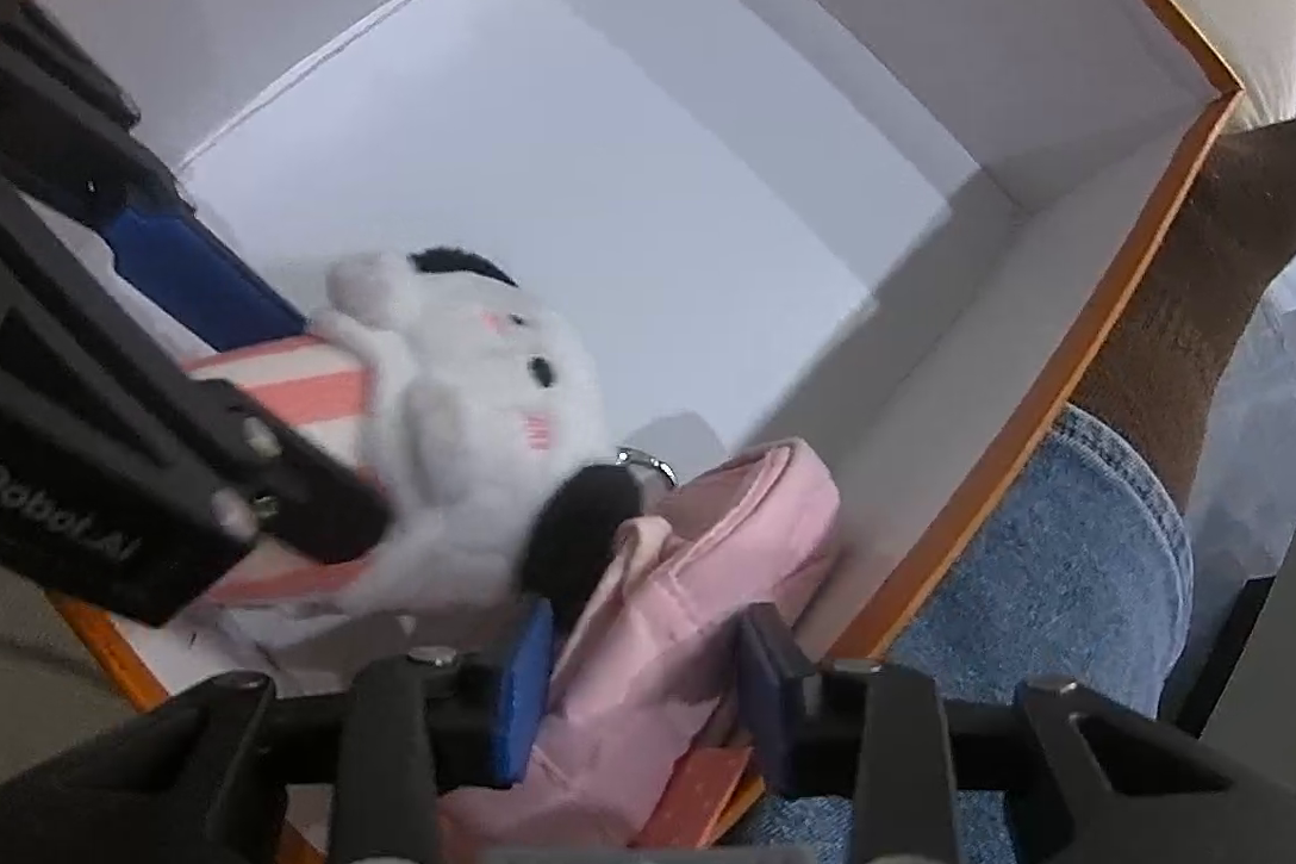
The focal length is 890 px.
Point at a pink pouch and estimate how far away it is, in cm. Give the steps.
Location: (640, 682)
Opposite edges: (579, 620), (712, 718)
Span in pixels = √((712 − 579)² + (718 − 620)²) = 165 px
Real span ≈ 2.6 cm
Depth = focal length × real span / span in pixels = 890 × 2.6 / 165 = 14.0 cm
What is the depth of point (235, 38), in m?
0.213
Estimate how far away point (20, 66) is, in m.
0.124
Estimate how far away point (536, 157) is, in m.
0.263
